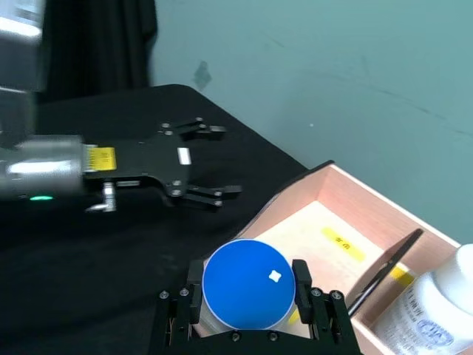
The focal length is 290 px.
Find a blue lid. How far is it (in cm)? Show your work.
Location: (248, 285)
Endpoints: (202, 284), (294, 284)
Apparent span = 294 - 202 = 92 px
Actual span ~ 4.7 cm
Depth = focal length * actual span / apparent span = 290 * 4.7 / 92 = 14.8 cm
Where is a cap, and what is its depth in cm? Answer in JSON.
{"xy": [454, 276], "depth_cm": 16.5}
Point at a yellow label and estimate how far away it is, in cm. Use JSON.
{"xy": [100, 158], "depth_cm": 26.5}
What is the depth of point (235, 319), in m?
0.139
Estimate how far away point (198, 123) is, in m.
0.329
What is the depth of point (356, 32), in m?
0.409
